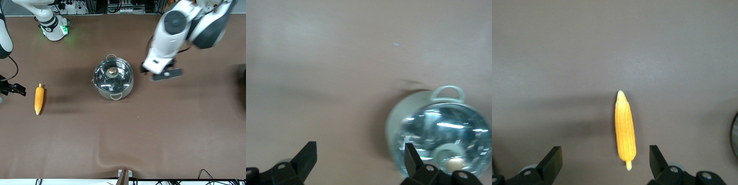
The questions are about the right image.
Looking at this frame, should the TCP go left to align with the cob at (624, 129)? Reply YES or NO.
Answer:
NO
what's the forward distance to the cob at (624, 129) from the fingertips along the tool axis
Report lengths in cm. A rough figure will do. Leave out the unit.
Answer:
20
